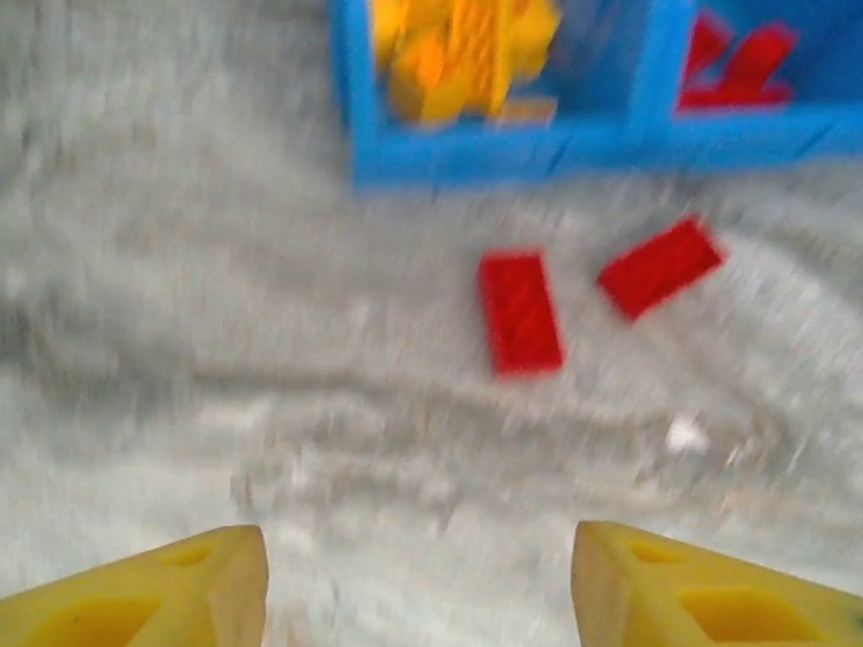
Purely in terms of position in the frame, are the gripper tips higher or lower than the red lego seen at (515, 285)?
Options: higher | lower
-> lower
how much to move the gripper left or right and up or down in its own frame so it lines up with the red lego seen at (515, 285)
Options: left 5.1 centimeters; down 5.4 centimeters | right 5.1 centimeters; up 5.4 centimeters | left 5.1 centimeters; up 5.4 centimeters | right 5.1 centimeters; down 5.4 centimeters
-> right 5.1 centimeters; down 5.4 centimeters
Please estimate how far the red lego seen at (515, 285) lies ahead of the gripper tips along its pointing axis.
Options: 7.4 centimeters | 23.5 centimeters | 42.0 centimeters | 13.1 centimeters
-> 23.5 centimeters
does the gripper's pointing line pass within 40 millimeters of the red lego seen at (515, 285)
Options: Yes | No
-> No
